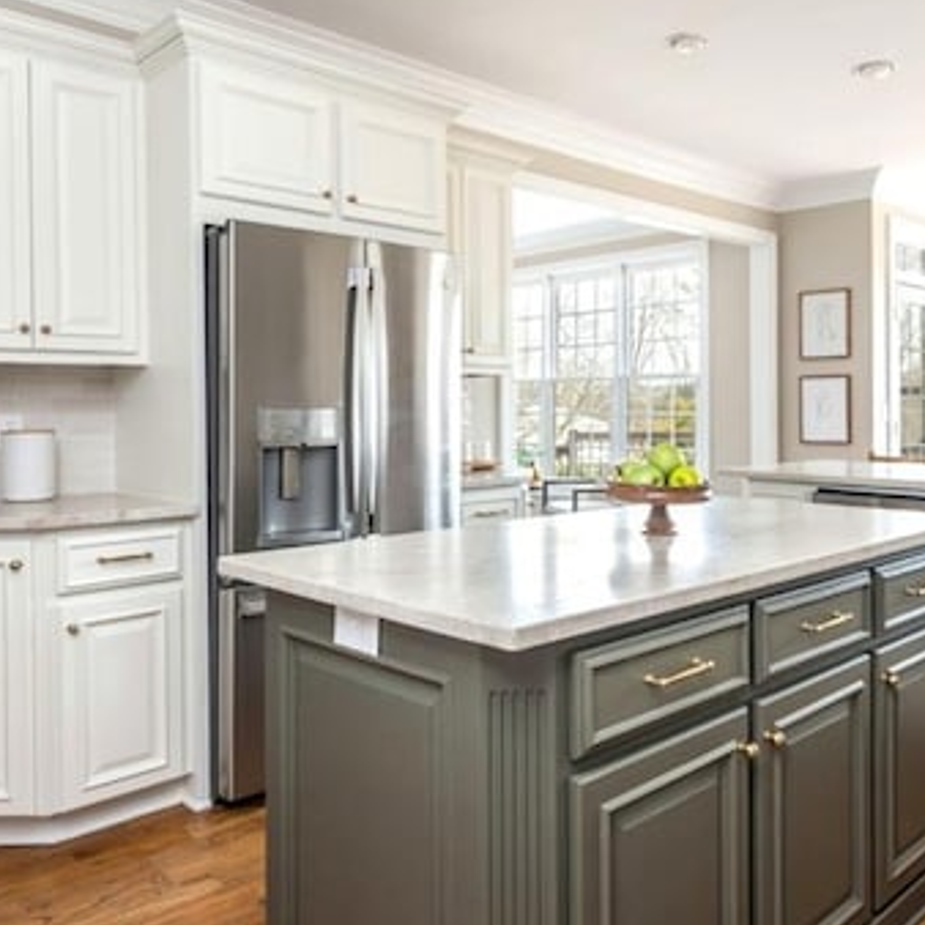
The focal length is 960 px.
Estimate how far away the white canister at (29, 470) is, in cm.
299.0
